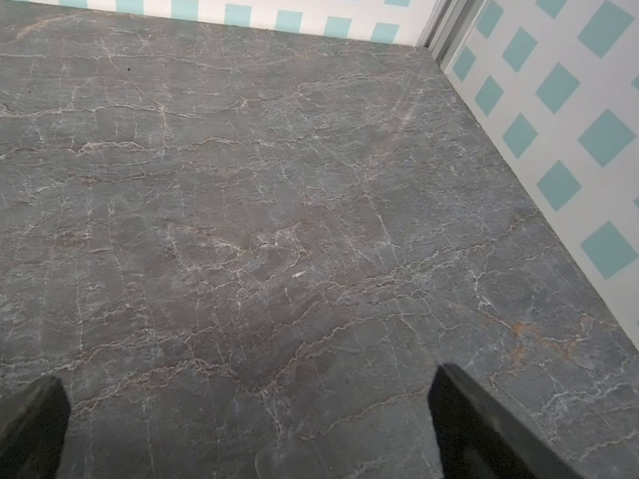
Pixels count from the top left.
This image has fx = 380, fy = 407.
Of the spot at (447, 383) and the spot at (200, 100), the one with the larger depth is the spot at (200, 100).
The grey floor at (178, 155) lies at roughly 24.6 cm from the camera.
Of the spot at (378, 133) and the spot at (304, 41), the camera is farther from the spot at (304, 41).
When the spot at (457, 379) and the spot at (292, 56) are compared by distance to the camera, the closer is the spot at (457, 379).
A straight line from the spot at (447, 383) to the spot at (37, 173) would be 23.7 cm long.
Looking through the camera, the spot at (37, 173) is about 20.3 cm away.
